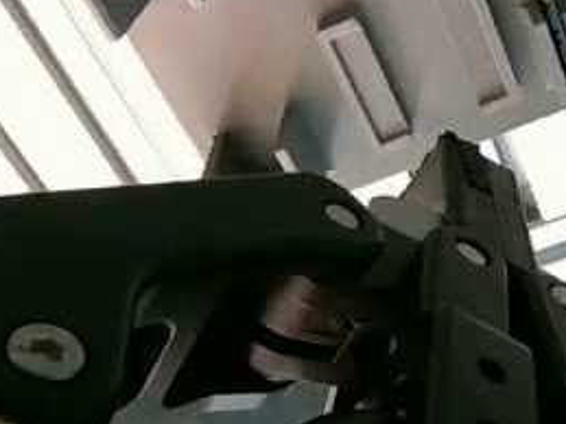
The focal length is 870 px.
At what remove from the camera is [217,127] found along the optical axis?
0.375m

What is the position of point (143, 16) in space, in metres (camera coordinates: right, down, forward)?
(-0.053, -0.076, 0.352)

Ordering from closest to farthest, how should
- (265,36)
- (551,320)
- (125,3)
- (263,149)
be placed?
(551,320) → (125,3) → (265,36) → (263,149)

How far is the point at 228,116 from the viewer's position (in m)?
0.372

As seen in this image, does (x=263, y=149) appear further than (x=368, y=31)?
Yes

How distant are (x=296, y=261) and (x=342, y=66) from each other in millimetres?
241

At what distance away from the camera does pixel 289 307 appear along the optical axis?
0.367 feet

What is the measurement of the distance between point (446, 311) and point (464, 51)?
25.2cm

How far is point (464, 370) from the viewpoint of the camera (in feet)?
0.298

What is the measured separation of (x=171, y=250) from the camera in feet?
0.322

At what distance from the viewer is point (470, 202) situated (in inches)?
5.73

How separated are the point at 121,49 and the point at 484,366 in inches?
11.65

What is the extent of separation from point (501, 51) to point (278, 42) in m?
0.088

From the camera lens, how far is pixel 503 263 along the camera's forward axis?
12.9cm

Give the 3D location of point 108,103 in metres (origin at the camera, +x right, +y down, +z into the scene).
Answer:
(-0.072, -0.045, 0.379)

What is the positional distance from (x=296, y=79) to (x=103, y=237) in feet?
0.886

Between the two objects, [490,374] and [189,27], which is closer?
[490,374]

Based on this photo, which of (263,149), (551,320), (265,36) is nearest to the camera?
(551,320)

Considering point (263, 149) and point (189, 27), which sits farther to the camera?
point (263, 149)

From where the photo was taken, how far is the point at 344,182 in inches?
15.02

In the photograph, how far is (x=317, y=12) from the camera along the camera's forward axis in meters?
0.342

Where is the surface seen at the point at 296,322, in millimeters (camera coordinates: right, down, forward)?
(2, 14, 113)

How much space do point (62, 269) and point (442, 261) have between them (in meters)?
0.051
